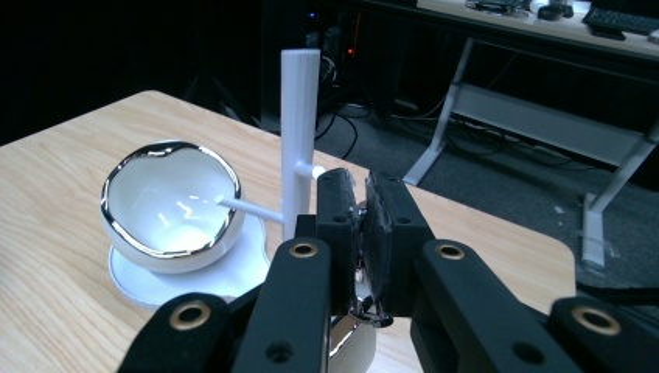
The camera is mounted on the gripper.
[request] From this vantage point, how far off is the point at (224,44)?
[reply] About 149.6 cm from the camera.
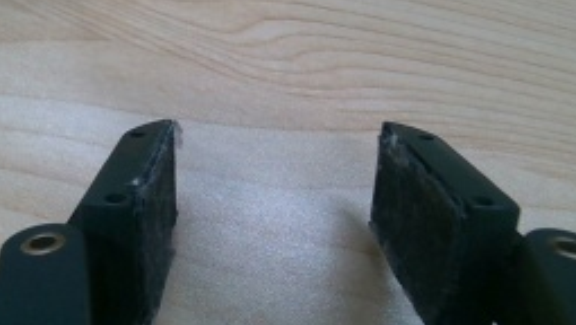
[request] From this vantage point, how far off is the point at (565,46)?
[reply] About 15.3 cm from the camera.
